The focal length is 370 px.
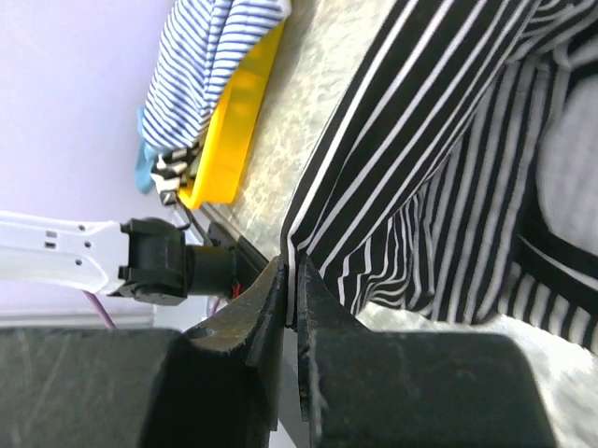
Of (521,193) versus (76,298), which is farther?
(76,298)

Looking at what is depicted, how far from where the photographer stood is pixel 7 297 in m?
0.611

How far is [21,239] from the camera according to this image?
0.305 metres

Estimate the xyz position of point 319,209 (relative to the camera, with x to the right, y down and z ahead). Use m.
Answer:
(0.005, -0.005, 0.142)

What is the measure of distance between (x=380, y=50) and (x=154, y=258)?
32.5 cm

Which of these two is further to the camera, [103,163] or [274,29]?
[103,163]

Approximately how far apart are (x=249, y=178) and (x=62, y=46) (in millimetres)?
355

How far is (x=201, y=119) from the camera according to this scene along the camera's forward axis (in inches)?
18.68

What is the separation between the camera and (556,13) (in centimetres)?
18.8

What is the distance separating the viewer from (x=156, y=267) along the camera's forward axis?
14.87 inches

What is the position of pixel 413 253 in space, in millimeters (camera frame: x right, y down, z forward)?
(72, 21, 249)

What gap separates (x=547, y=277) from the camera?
199 millimetres

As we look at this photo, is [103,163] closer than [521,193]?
No

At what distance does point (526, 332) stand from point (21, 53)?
69.0 cm

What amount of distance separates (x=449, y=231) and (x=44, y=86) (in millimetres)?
614

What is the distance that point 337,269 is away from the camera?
0.552ft

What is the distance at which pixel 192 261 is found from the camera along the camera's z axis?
0.428 m
